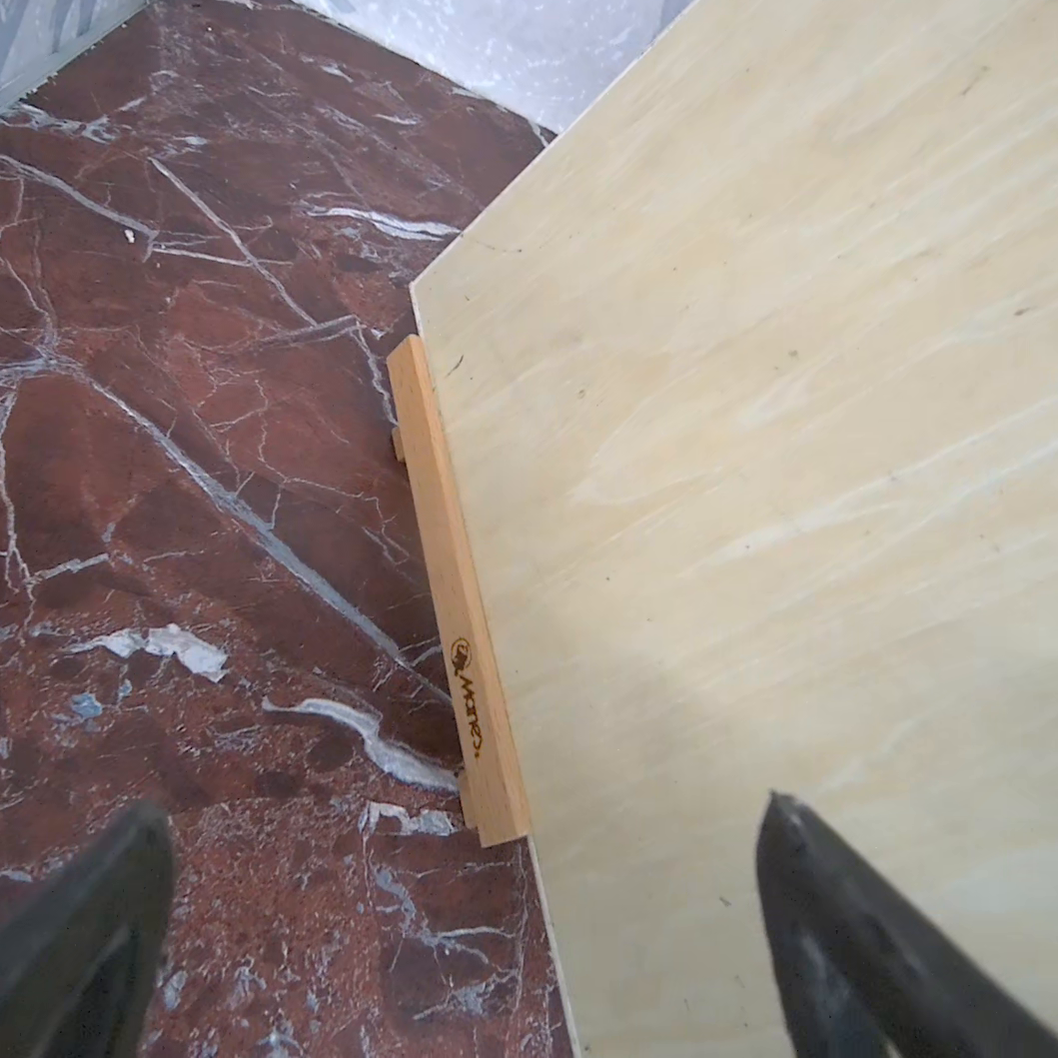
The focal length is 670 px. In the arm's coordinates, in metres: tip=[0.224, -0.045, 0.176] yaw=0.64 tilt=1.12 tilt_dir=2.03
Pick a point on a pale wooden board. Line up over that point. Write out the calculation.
Pale wooden board: at (494, 780)
Where the gripper would land: (288, 910)
Offset right in the image ≈ 0.057 m
Offset up in the image ≈ 0.033 m
Image right, in the arm's axes = (cos(yaw), sin(yaw)) = (cos(0.64), sin(0.64)) = (0.802, 0.597)
Image up, in the arm's axes = (-sin(yaw), cos(yaw)) = (-0.597, 0.802)
Move = offset right × image right + offset up × image up = 0.057 × (0.802, 0.597) + 0.033 × (-0.597, 0.802) = (0.026, 0.060) m
New position = tip + move = (0.224, -0.045) + (0.026, 0.060) = (0.250, 0.015) m
Length of the move = √(0.026² + 0.060²) = 0.065 m
Lined up before the move (within 0.02 m)? 0.065 ≥ 0.02, so no
